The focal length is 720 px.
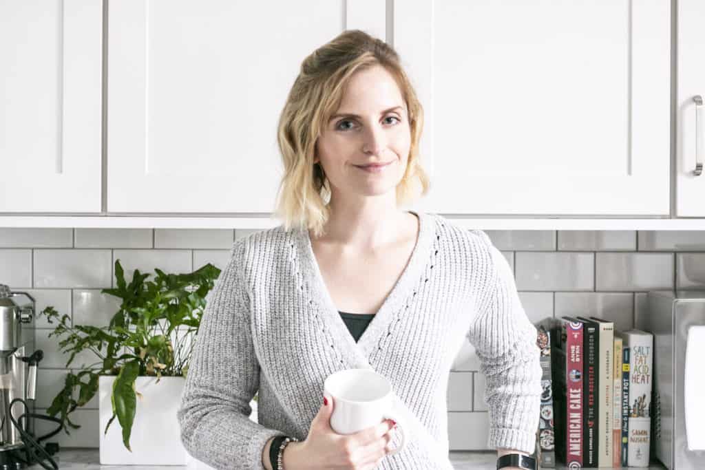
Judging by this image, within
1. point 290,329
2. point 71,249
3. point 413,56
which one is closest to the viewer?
point 290,329

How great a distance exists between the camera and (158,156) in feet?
4.87

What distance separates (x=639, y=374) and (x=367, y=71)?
1.12 m

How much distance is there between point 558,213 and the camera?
148 cm

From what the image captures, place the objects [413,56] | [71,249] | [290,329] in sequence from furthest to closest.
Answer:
1. [71,249]
2. [413,56]
3. [290,329]

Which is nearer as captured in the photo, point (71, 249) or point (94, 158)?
point (94, 158)

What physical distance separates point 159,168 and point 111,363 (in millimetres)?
484

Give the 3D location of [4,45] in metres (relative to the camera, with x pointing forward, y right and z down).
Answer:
(1.49, -0.72, -0.40)

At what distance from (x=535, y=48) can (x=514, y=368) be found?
0.71m

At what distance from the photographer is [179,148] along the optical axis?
148cm

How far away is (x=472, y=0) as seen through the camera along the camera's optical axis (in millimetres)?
1477

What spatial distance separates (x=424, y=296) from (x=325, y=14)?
71 centimetres

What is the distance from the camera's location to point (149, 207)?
1.49m

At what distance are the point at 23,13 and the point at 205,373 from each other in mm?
932

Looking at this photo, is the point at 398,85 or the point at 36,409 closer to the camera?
the point at 398,85

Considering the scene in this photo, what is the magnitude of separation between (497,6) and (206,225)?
75cm

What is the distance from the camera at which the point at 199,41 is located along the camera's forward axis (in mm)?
1479

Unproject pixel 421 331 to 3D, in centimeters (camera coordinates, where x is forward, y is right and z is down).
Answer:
(104, 10, 14)

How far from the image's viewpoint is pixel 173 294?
165 centimetres

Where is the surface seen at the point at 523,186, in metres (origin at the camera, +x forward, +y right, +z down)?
(1.48, 0.35, -0.10)

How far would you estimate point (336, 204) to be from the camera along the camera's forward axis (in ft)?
3.59

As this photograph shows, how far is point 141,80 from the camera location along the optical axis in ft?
4.86

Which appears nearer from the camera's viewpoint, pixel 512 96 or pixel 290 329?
pixel 290 329
